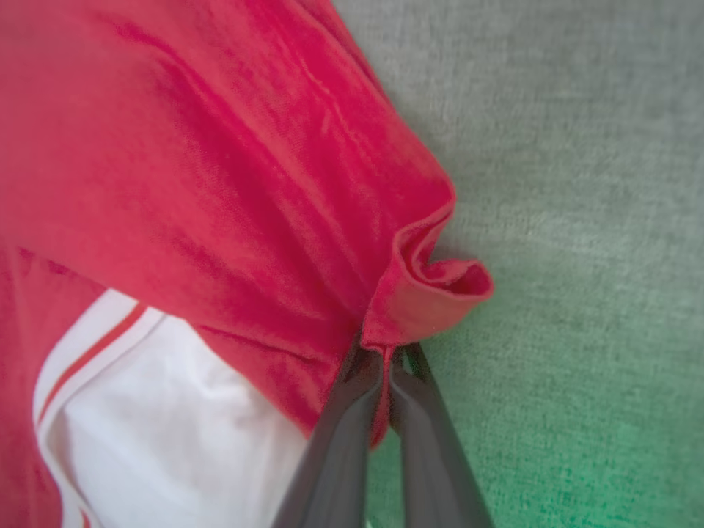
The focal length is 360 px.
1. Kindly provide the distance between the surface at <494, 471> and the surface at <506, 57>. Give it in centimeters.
It's about 10.1 cm.
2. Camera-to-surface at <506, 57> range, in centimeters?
Close to 8.1 cm.
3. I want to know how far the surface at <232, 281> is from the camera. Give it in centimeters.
10.0 cm, roughly.
